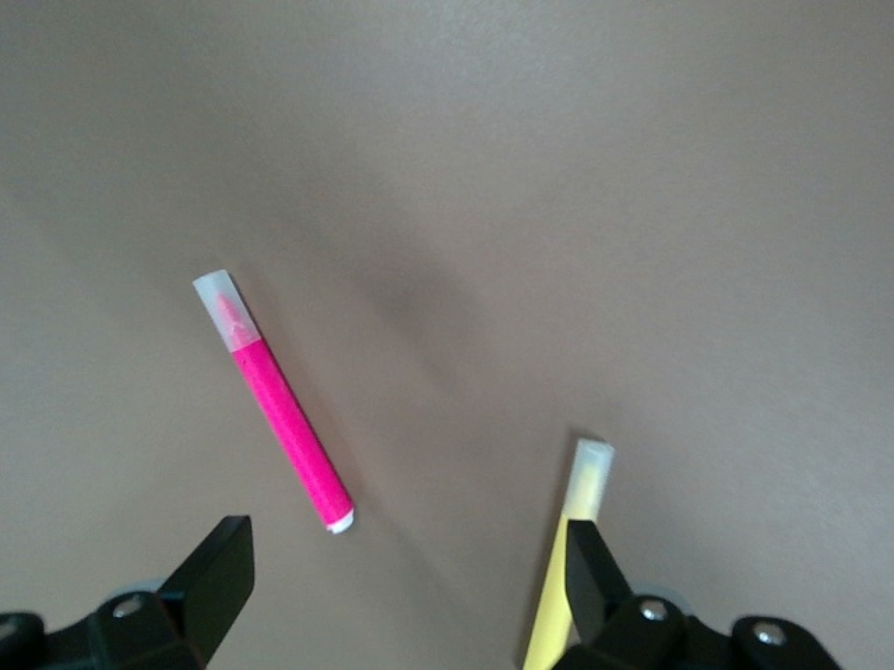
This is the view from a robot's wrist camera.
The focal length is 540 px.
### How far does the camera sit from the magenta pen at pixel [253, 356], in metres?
0.240 m from the camera.

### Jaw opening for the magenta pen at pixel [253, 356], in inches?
Around 0.6 in, I'd say.

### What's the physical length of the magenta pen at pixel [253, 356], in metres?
0.132 m end to end.

